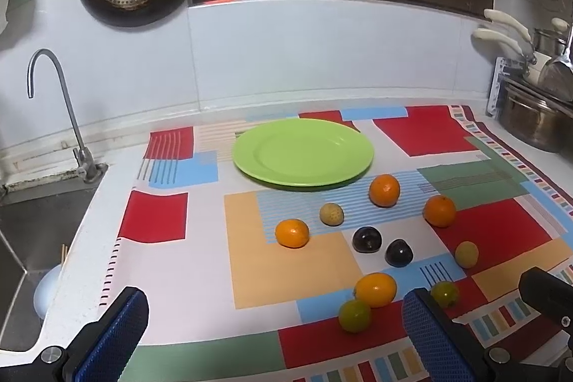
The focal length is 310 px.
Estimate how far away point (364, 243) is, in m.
0.305
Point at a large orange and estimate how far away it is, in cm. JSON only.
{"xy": [439, 209], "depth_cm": 32.6}
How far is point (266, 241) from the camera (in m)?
0.339
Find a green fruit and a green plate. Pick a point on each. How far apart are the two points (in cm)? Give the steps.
Green fruit: pixel (355, 313), depth: about 23.6 cm
Green plate: pixel (299, 152), depth: about 48.9 cm
Difference in the image plane: about 17.3 cm
Depth difference = 48.9 - 23.6 = 25.3 cm
Straight-line distance = sqrt(difference in the image plane^2 + depth difference^2) = sqrt(17.3^2 + 25.3^2) = 30.6 cm
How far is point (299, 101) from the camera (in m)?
0.581
